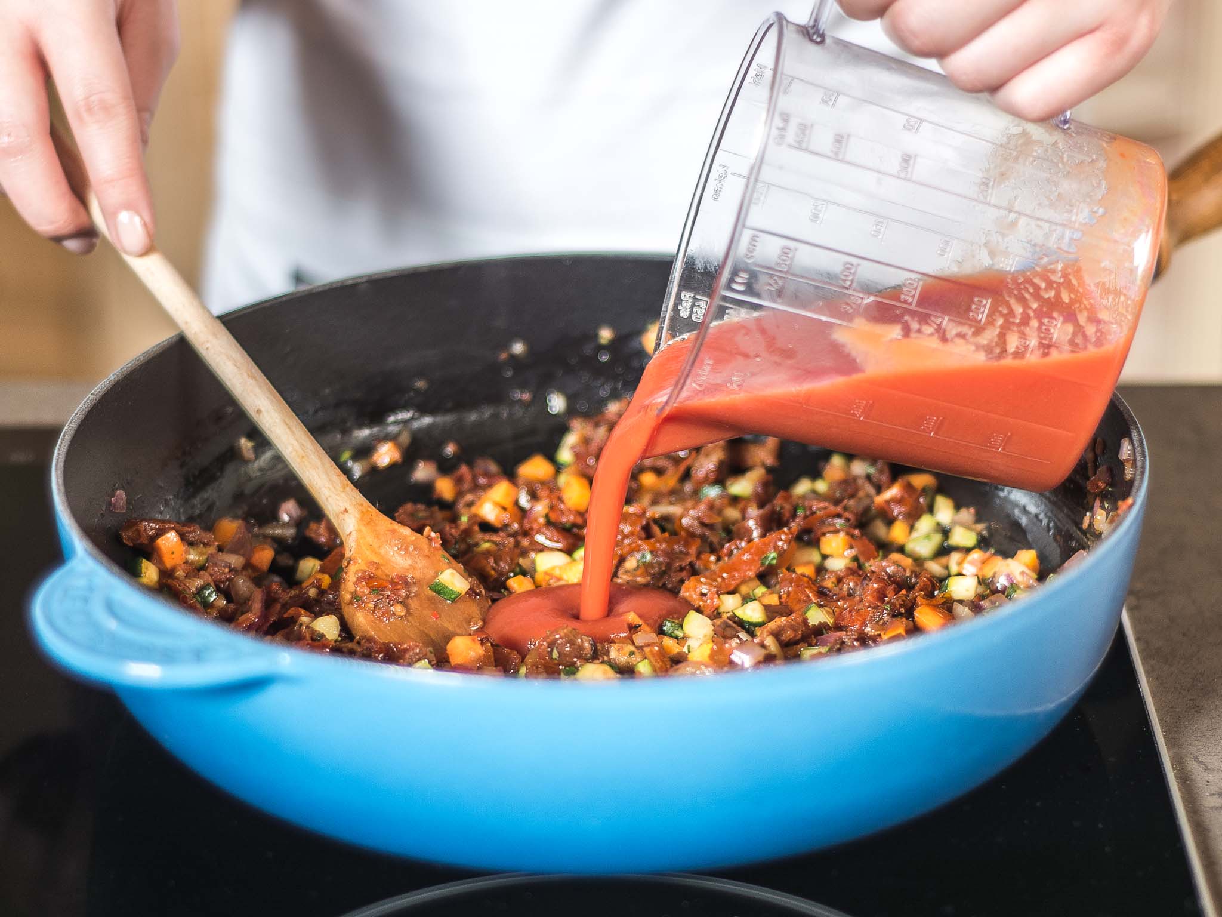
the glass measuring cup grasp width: 105 millimetres
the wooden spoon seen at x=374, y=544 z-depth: 565 millimetres
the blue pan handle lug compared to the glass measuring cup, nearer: The blue pan handle lug
